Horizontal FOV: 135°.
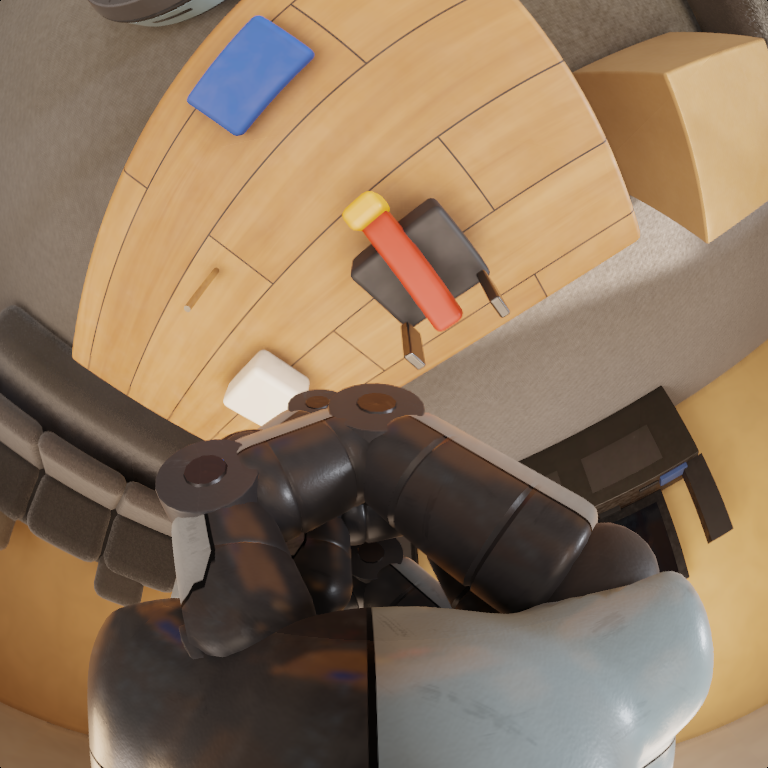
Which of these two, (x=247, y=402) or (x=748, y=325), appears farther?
(x=748, y=325)

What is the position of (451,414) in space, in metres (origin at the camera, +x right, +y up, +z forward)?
(0.407, -0.184, 1.936)

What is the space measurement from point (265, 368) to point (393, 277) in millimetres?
260

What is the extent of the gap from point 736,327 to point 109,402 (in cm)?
428.7

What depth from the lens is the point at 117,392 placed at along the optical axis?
1.543 m

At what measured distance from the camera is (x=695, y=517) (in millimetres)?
1488

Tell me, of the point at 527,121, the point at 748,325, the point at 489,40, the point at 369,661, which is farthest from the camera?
the point at 748,325

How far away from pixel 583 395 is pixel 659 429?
0.676 meters

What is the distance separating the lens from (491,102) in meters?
0.258

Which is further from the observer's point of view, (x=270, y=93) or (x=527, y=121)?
(x=527, y=121)

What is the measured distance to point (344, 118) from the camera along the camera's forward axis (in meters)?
0.278

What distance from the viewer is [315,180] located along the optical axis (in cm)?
33.2

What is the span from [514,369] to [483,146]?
1502 mm

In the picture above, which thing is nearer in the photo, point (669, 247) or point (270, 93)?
point (270, 93)

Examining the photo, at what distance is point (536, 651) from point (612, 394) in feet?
7.857

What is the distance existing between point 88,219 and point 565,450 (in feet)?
10.566

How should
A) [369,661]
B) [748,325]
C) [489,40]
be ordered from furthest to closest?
1. [748,325]
2. [489,40]
3. [369,661]

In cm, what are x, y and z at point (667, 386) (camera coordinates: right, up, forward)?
(214.2, -1.9, 181.6)

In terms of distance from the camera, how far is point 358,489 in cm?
6.7

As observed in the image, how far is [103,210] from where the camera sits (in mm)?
896

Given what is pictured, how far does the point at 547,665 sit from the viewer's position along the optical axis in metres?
0.021

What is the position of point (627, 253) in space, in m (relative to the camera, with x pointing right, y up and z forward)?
(1.121, 0.601, 1.127)

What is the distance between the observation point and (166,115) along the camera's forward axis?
0.778 feet
